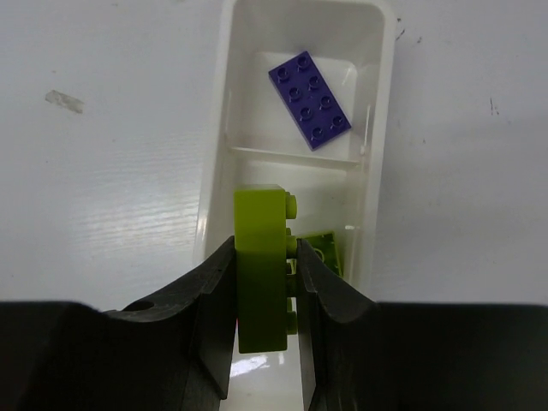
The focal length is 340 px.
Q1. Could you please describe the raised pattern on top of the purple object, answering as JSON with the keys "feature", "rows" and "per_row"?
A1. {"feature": "round studs", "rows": 2, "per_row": 4}

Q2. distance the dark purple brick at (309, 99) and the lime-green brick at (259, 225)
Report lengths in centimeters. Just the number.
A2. 14.2

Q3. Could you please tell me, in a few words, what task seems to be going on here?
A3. Moving toy bricks with a gripper

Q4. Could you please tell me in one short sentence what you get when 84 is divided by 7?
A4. Dividing 84 by 7 gives 12.

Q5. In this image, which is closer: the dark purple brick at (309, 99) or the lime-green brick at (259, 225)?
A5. lime-green brick

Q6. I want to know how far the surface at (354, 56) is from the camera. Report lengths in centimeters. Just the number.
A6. 23.6

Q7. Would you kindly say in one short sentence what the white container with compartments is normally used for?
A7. It is normally used for holding and sorting small items.

